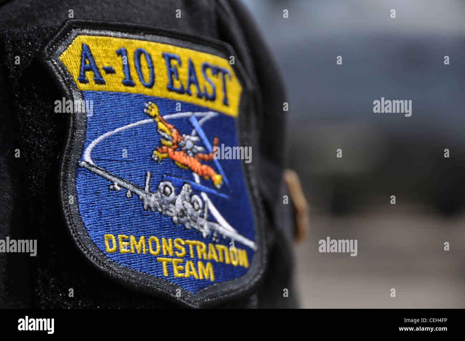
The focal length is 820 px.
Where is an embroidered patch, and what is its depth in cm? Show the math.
Position in the image: (158, 160)
Edge pixels: (114, 25), (207, 304)
Size in pixels = sqrt((207 - 114)^2 + (304 - 25)^2) = 294 px
True size ≈ 9.8 cm
Distance = focal length * true size / size in pixels = 820 * 9.8 / 294 = 27.3 cm
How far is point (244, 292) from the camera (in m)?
0.282
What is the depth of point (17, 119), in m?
0.259
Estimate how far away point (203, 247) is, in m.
0.277
